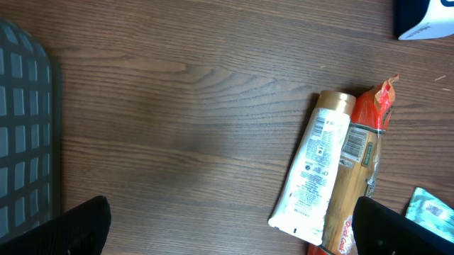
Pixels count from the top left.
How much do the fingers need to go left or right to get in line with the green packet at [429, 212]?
right 31.8 cm
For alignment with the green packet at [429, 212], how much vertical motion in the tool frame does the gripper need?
down 20.6 cm
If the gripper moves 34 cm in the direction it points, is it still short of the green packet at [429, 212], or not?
no
